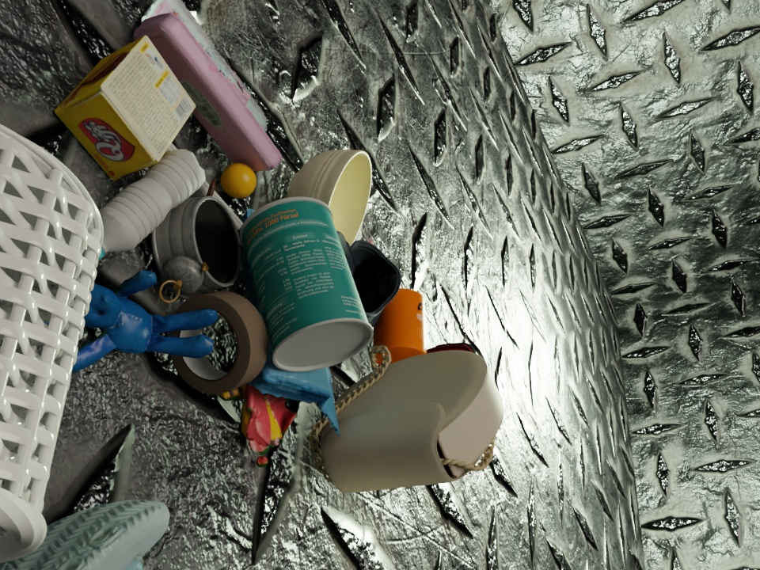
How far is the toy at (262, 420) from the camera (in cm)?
75.8
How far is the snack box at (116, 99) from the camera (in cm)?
67.9
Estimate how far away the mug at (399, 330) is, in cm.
108.8
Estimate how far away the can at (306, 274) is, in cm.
72.4
